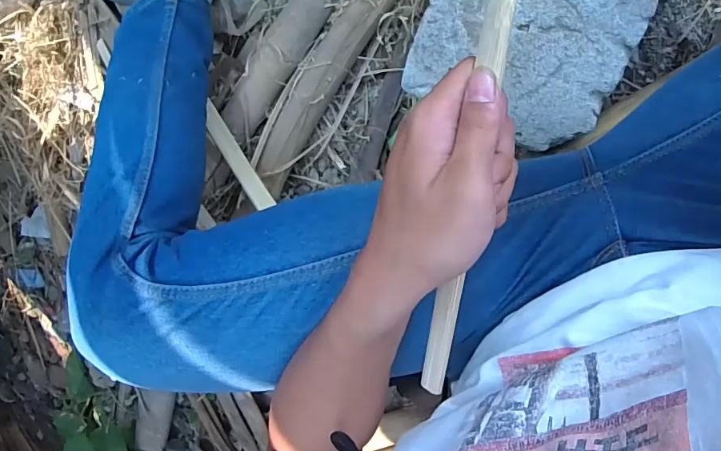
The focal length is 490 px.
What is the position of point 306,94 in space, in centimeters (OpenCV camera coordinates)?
(-6.5, -14.7, 54.8)

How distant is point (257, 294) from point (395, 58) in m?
0.324

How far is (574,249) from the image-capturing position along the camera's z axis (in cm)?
33.1

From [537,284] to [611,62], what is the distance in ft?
0.711

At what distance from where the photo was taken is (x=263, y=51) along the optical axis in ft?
1.760

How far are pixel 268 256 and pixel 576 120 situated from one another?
0.986 feet

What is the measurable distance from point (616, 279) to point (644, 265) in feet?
0.069

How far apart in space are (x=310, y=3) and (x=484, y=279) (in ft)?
1.129

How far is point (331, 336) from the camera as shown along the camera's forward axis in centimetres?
29.0

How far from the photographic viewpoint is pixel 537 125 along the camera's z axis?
0.435 m

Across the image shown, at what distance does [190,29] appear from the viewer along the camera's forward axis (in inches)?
19.59

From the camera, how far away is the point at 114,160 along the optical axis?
426mm

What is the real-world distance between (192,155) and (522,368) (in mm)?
363

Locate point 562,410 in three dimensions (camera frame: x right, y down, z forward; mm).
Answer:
(102, 102, 235)

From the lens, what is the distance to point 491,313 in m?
0.367

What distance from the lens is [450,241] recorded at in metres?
0.224

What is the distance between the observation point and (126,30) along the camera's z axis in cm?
47.9

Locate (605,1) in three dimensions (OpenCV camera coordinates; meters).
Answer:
(0.208, -0.195, 0.357)
